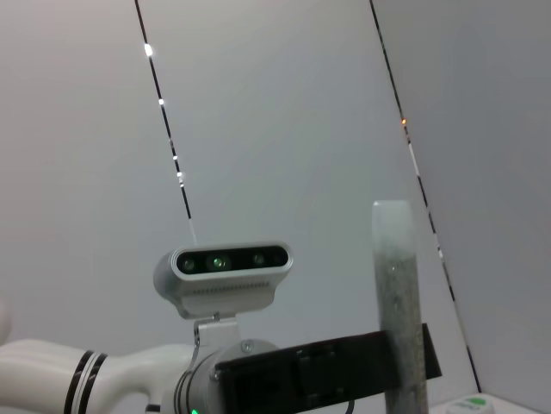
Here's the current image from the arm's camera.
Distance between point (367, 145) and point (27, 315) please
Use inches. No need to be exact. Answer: 24 inches
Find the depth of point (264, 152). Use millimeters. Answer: 873 millimeters
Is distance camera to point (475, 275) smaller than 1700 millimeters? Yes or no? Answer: yes
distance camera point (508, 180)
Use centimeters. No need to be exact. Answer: 70 centimeters
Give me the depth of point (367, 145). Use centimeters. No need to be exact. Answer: 91 centimeters
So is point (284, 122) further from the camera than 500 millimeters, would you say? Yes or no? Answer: yes
